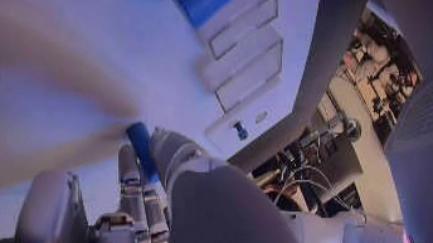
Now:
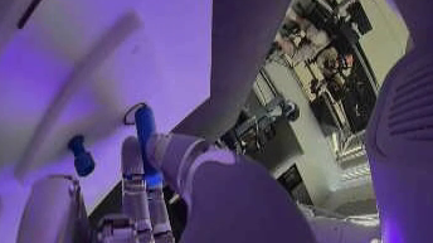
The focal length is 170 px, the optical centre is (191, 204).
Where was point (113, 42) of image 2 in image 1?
[269, 84]
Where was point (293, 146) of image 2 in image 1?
[354, 165]
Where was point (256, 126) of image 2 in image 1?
[318, 141]
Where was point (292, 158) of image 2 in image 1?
[352, 176]
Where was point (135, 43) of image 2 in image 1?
[275, 85]
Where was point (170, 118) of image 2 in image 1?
[269, 123]
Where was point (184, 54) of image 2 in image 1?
[287, 90]
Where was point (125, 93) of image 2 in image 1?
[262, 105]
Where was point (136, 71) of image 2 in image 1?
[270, 96]
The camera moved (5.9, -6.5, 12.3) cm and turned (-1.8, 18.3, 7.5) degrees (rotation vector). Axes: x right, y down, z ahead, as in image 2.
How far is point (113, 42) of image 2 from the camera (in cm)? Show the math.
Same point in image 1: (269, 84)
Lens distortion: too large to triangulate
Estimated depth ≈ 6.5 cm
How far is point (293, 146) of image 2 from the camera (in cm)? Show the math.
Same point in image 1: (354, 165)
Lens distortion: too large to triangulate
Estimated depth ≈ 129.3 cm
